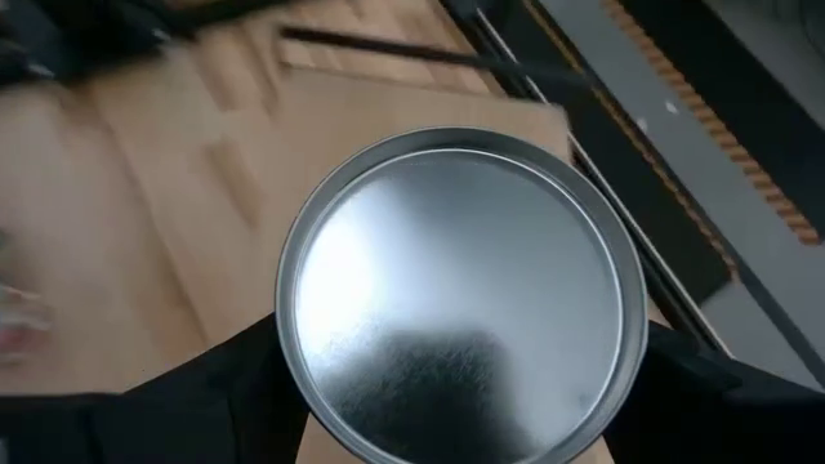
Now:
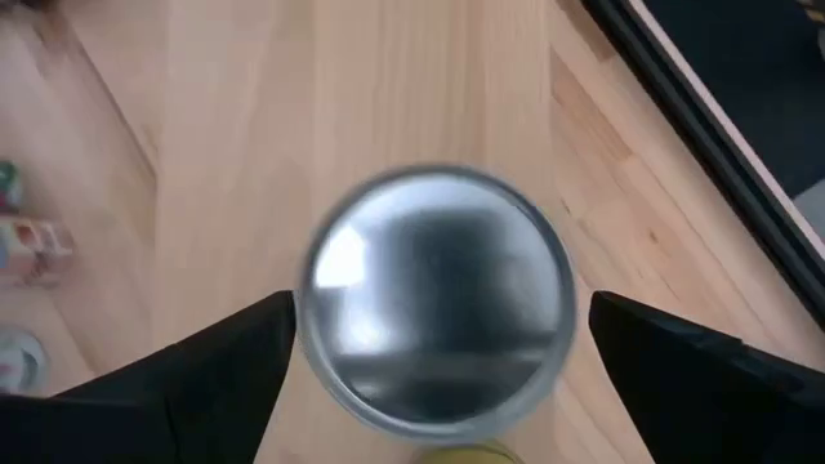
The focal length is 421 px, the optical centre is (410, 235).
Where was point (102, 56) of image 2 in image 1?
[131, 136]
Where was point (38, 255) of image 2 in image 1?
[21, 328]
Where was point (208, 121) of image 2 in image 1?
hidden
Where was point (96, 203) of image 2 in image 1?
[92, 275]
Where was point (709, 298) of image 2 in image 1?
hidden
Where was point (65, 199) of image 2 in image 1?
[55, 269]
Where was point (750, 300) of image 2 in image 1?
hidden
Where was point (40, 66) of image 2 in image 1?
[60, 137]
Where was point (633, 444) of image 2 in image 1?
out of view
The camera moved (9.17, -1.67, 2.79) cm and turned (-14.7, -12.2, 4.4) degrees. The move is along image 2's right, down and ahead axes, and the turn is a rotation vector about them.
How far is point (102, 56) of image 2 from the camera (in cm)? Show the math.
In image 1: (131, 136)
Lens distortion: small
With the camera's turn undone = (131, 136) rotated by (14.7, 12.2, -4.4) degrees = (218, 50)
Disparity in x = 218 - 102 = 116 px
Pixels from centre = 218 - 410 = -192 px
Depth = (focal length × move right - pixels from centre × move ahead) / disparity = (421 × 9.17 - (-192) × 2.79) / 116 = (3860.57 - (-535.68)) / 116 = 4396.25 / 116 = 37.9 cm
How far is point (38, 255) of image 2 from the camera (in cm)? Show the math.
In image 1: (21, 328)
Lens distortion: small
With the camera's turn undone = (21, 328) rotated by (14.7, 12.2, -4.4) degrees = (172, 234)
Disparity in x = 172 - 38 = 134 px
Pixels from centre = 172 - 410 = -238 px
Depth = (focal length × move right - pixels from centre × move ahead) / disparity = (421 × 9.17 - (-238) × 2.79) / 134 = (3860.57 - (-664.02)) / 134 = 4524.59 / 134 = 33.8 cm
